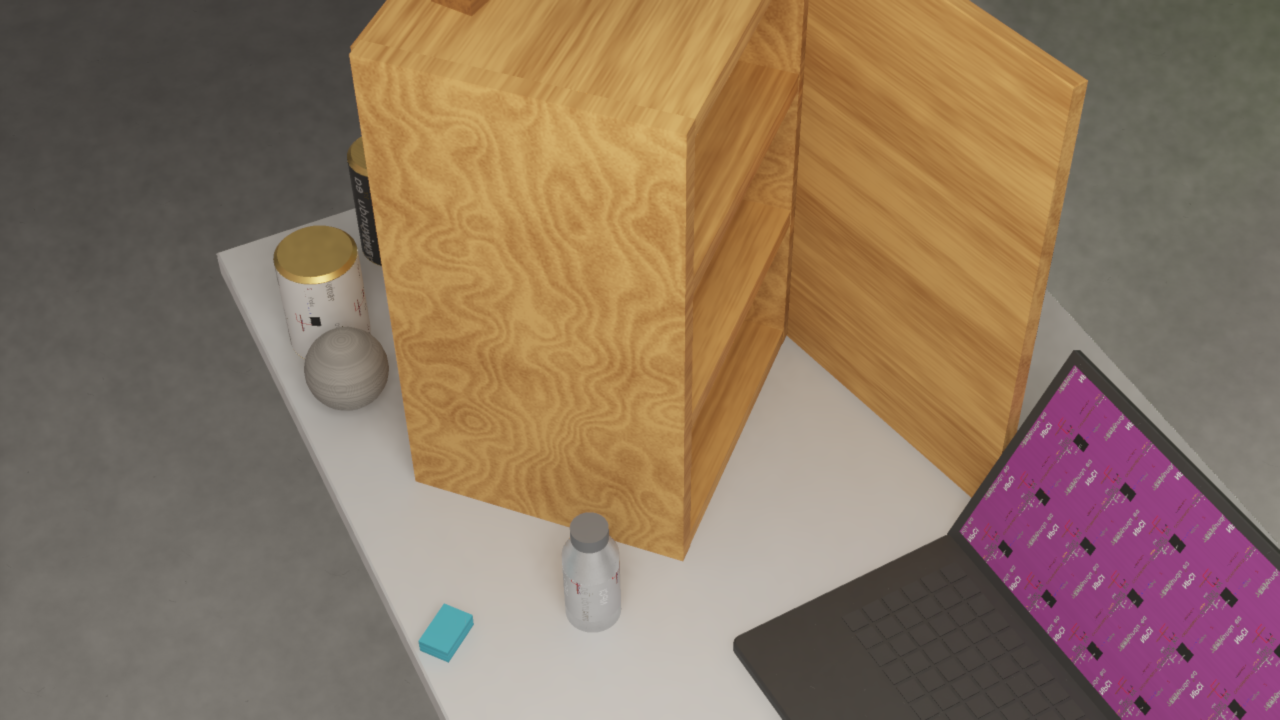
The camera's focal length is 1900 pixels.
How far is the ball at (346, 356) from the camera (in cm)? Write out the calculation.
True size ≈ 7.2 cm
Endpoints: (346, 327), (346, 410)
Size in the image = 410 - 327 = 83 px
Depth = focal length · true size / size in the image = 1900 · 7.2 / 83 = 164.8 cm
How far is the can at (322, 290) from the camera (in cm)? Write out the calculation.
True size ≈ 9.2 cm
Endpoints: (309, 226), (331, 328)
Size in the image = √((331 - 309)² + (328 - 226)²) = 104 px
Depth = focal length · true size / size in the image = 1900 · 9.2 / 104 = 168.1 cm
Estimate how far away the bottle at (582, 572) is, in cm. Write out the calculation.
True size ≈ 4.3 cm
Endpoints: (563, 573), (619, 571)
Size in the image = √((619 - 563)² + (573 - 571)²) = 56 px
Depth = focal length · true size / size in the image = 1900 · 4.3 / 56 = 145.9 cm
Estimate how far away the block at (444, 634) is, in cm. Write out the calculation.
True size ≈ 4.4 cm
Endpoints: (431, 655), (460, 610)
Size in the image = √((460 - 431)² + (655 - 610)²) = 54 px
Depth = focal length · true size / size in the image = 1900 · 4.4 / 54 = 154.8 cm
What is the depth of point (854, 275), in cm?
159.8
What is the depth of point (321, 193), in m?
2.844
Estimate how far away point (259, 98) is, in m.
2.999
